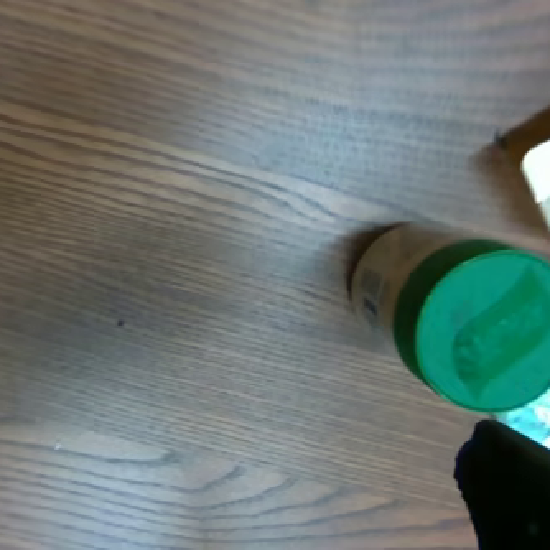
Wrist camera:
| the jar near x=480, y=325 along-axis offset from the jaw tips | 10 centimeters |
| the jar near x=480, y=325 side relative to gripper (left/right) | Right |
